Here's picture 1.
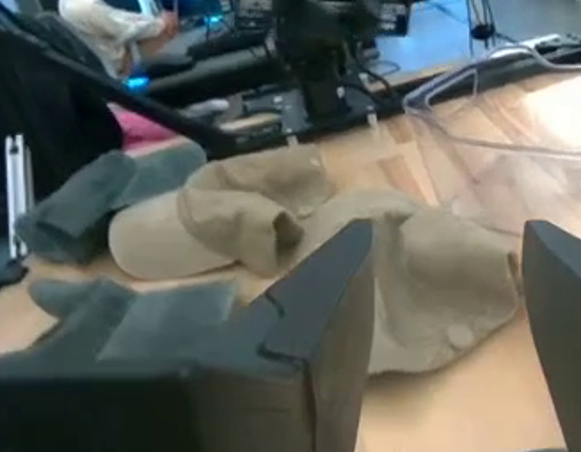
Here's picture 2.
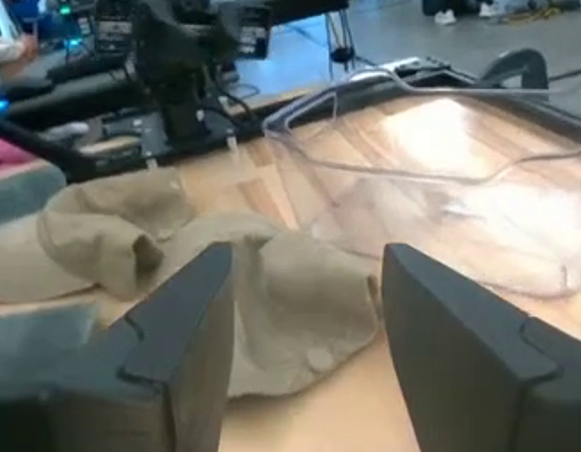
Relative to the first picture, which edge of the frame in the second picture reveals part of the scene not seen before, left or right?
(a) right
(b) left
a
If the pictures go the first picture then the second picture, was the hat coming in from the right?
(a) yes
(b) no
a
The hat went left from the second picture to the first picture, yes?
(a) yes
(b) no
b
